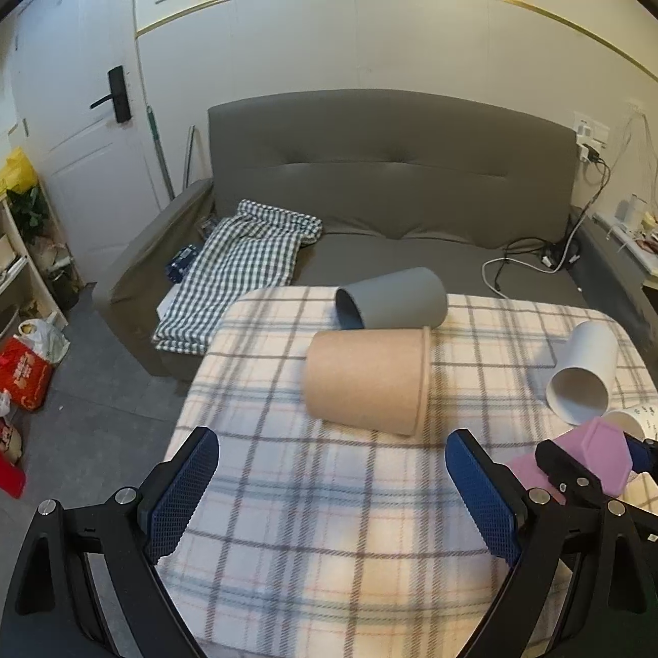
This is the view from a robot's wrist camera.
Query: How far away from the viewer does the plaid cloth at pixel (251, 252) sit, in millimeters? Use a full sentence.
Result: The distance from the camera to the plaid cloth at pixel (251, 252) comes out to 742 mm.
Query: How far away from the viewer does the grey cup at pixel (408, 298) sit, in millimeters? Use a full sentence.
Result: The distance from the camera to the grey cup at pixel (408, 298) comes out to 286 mm.
Query: How far away from the viewer does the tan cup at pixel (366, 378) sit, in millimeters? Use a full sentence.
Result: The distance from the camera to the tan cup at pixel (366, 378) comes out to 212 mm.
Query: The tan cup at pixel (366, 378) width, in millimeters? Use a full sentence.
Result: Side to side, the width of the tan cup at pixel (366, 378) is about 88 mm.
